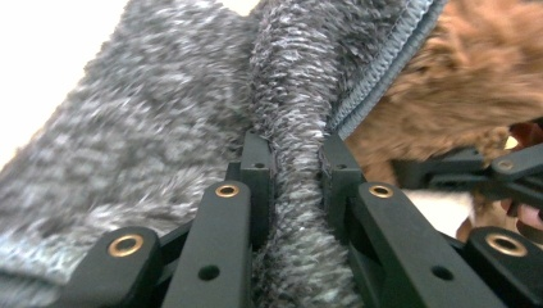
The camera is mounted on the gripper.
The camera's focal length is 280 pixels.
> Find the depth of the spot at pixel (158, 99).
5.3 in.
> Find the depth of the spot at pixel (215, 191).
3.0 in.
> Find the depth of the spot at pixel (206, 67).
5.4 in.
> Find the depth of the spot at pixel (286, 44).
3.9 in.
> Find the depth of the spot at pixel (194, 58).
5.5 in.
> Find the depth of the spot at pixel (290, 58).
3.9 in.
